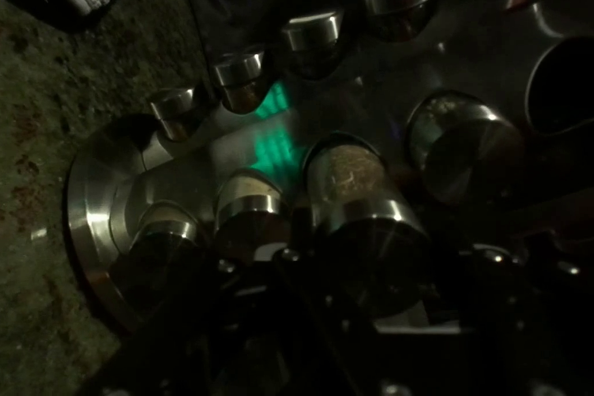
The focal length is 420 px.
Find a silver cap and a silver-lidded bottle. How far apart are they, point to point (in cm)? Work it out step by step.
Silver cap: at (310, 31), depth: about 27.3 cm
Silver-lidded bottle: at (397, 2), depth: about 25.7 cm
Difference in the image plane: about 5.3 cm
Depth difference = 27.3 - 25.7 = 1.6 cm
Total distance = sqrt(difference in the image plane^2 + depth difference^2) = sqrt(5.3^2 + 1.6^2) = 5.5 cm
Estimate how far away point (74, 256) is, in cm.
27.2
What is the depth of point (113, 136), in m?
0.31
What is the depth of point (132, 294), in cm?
27.2
